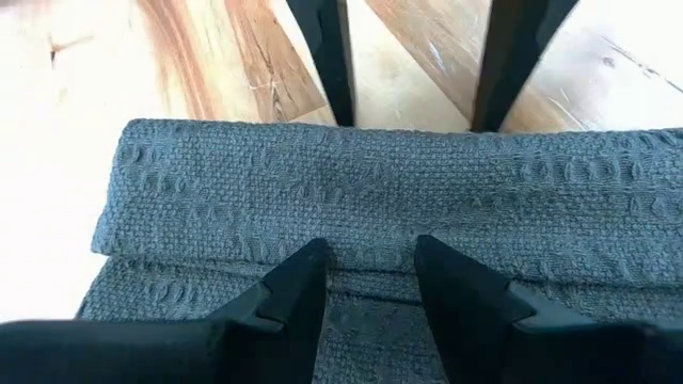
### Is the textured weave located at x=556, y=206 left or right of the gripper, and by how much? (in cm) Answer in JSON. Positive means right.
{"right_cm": 5.6}

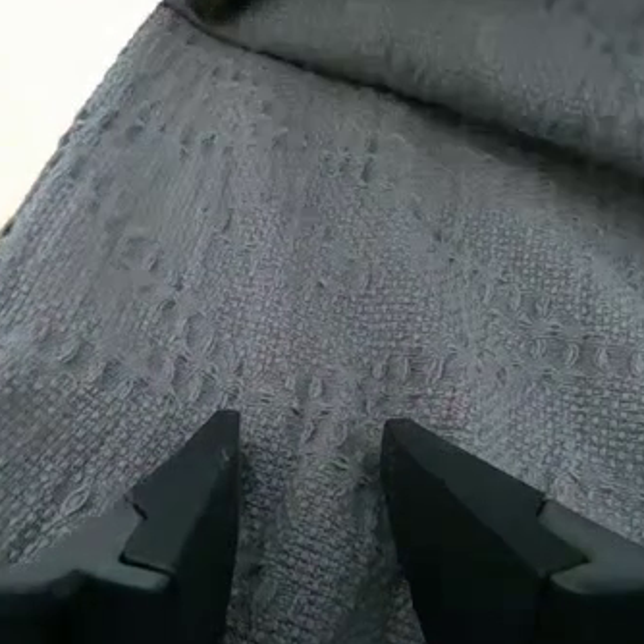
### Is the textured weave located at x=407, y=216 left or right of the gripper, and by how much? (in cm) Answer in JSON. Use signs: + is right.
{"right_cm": 2.4}

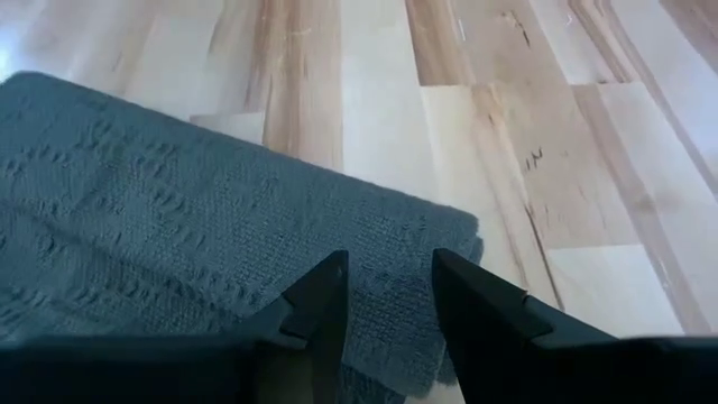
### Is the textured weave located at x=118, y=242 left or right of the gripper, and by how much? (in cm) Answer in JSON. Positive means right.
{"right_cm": -9.9}

